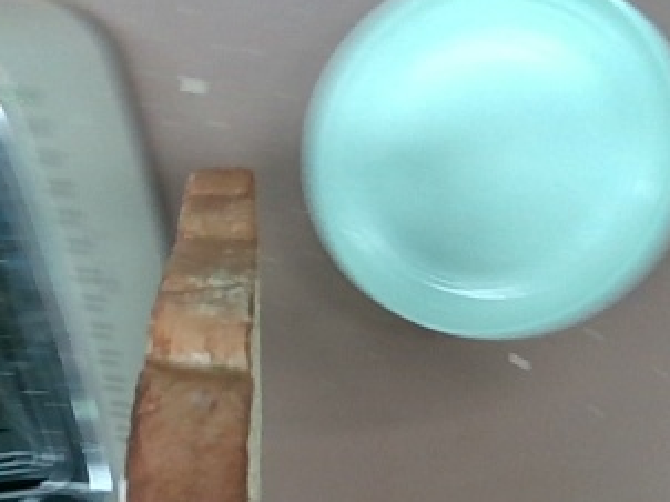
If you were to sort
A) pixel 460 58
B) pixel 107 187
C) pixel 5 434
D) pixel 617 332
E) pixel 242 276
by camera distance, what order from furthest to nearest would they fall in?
pixel 617 332, pixel 460 58, pixel 107 187, pixel 5 434, pixel 242 276

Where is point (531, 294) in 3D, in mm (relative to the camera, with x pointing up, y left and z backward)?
(-26, -111, -503)

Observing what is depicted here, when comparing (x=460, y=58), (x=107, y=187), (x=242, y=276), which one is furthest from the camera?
(x=460, y=58)

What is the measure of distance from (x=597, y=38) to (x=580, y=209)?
0.091 metres

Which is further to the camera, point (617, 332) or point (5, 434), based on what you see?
point (617, 332)

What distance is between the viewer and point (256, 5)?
47.5 centimetres

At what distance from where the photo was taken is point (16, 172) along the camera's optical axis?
0.326m

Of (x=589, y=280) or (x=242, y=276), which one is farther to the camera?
(x=589, y=280)

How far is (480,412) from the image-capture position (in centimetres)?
53.9

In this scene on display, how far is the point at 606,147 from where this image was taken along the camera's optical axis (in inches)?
18.99

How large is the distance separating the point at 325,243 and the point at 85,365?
19.4cm

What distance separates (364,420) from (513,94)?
21.5cm

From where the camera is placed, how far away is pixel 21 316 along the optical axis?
0.337 m

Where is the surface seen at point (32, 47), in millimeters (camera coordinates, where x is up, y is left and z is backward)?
(88, 132, -371)

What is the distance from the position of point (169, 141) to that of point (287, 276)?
10.6 cm

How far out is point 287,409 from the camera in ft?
1.781

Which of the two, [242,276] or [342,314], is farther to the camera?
[342,314]

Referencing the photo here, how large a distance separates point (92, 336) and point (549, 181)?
266 mm

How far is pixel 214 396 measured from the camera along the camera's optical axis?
127 millimetres

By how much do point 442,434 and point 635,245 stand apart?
0.533 feet

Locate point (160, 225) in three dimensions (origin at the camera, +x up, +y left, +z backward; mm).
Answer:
(15, 103, -503)

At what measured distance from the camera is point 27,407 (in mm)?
352

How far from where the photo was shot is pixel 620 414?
1.759ft
